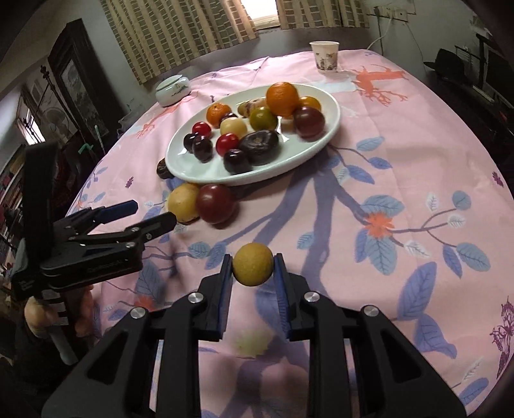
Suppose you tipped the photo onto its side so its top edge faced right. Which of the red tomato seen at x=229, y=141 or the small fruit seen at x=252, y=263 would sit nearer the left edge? The small fruit.
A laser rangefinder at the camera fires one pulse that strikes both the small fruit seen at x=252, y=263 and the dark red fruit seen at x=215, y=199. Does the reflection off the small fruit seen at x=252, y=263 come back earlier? Yes.
